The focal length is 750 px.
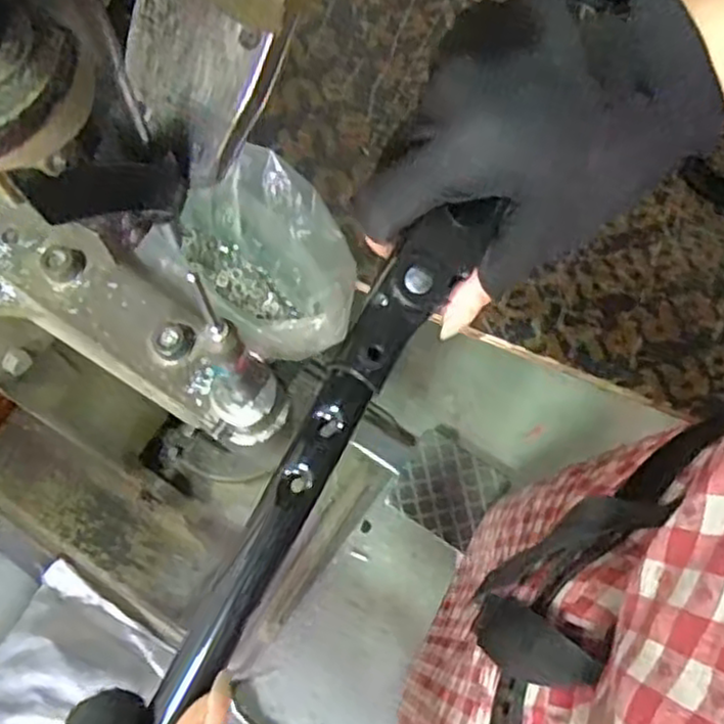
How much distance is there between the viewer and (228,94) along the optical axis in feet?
0.618

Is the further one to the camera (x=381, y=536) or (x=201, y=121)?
(x=381, y=536)

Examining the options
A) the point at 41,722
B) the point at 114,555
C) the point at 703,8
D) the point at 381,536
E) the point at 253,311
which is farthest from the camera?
the point at 381,536

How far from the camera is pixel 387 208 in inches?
10.41

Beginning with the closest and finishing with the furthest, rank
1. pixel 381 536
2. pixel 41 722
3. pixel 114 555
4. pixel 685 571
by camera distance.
pixel 685 571, pixel 41 722, pixel 114 555, pixel 381 536

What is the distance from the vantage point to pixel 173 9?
0.188m

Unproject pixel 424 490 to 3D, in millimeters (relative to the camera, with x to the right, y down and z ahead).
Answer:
(92, 188, 1099)

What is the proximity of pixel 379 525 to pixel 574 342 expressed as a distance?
75.0 centimetres

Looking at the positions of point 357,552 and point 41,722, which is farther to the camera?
point 357,552

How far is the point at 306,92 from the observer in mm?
612

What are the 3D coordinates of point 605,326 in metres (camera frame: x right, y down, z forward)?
(0.177, -0.026, 0.543)

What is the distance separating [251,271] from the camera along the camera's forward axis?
0.526 meters

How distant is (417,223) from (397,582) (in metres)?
1.018

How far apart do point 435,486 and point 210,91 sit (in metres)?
0.956

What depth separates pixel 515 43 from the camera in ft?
0.826

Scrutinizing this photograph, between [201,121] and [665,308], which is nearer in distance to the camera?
[201,121]

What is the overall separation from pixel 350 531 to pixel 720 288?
0.791 m

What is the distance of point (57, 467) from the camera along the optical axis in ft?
3.750

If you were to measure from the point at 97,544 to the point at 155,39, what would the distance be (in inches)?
40.87

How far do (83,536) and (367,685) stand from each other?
488 mm

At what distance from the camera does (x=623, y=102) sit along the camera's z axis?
25.1 cm

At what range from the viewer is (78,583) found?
1.123m

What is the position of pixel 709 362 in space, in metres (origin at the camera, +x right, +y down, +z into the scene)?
(0.246, 0.000, 0.531)
